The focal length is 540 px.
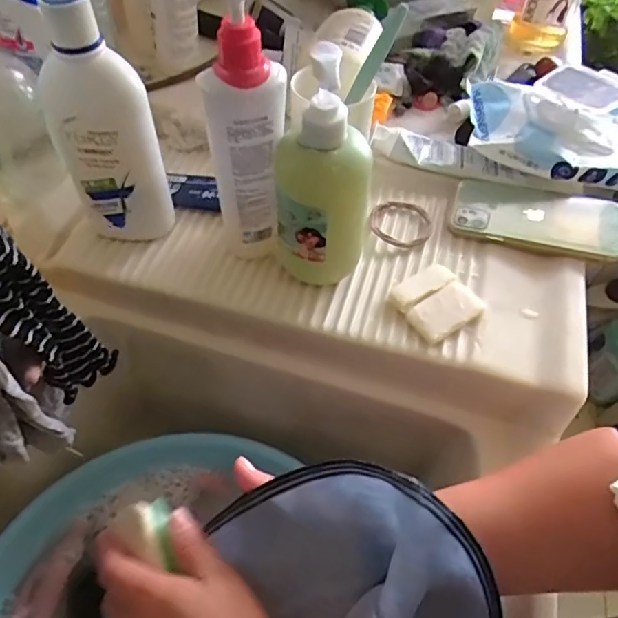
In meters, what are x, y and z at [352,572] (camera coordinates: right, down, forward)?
(0.025, 0.150, 0.305)

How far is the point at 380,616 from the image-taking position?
28.4 centimetres

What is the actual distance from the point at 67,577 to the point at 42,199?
323 millimetres

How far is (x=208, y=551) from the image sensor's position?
0.328 meters

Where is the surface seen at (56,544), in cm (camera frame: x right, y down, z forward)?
(-22.2, 20.7, 47.1)

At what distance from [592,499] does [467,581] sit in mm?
84

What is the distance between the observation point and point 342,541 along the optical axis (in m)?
0.310

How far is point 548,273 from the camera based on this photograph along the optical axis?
1.539 feet

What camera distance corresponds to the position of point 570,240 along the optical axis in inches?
18.52

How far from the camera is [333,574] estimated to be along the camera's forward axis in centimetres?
30.6

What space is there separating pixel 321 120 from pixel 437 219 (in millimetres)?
194

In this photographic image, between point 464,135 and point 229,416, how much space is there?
1.223ft

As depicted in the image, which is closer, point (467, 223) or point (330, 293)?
point (330, 293)

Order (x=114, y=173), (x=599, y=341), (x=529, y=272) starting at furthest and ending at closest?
(x=599, y=341) > (x=529, y=272) > (x=114, y=173)

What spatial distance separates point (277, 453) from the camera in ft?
1.641

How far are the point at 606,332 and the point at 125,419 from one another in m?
1.377

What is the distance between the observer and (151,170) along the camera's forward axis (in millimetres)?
431

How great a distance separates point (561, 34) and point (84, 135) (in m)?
0.624

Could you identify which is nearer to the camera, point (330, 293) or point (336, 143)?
point (336, 143)

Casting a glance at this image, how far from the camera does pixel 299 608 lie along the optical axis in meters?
0.312

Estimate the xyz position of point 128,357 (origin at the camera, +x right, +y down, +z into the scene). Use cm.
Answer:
(-16.8, 4.5, 49.9)

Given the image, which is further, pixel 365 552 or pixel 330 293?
pixel 330 293

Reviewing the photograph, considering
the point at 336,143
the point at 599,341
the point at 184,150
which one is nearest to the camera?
the point at 336,143
